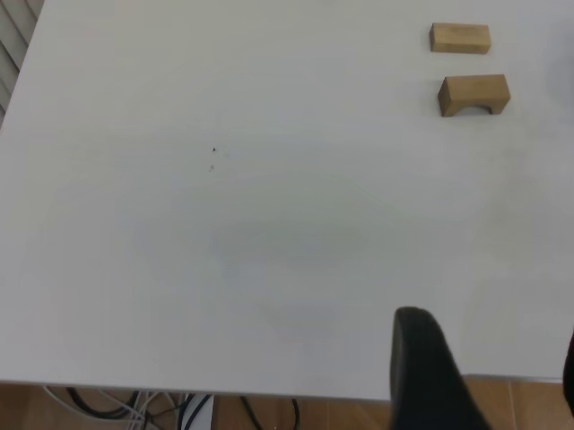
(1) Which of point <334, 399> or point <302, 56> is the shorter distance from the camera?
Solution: point <334, 399>
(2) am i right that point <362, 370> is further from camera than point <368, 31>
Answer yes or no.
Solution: no
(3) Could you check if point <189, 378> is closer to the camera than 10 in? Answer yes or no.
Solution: no
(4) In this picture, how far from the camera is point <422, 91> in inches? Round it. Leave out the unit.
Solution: 23
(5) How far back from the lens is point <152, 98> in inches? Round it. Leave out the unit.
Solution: 23
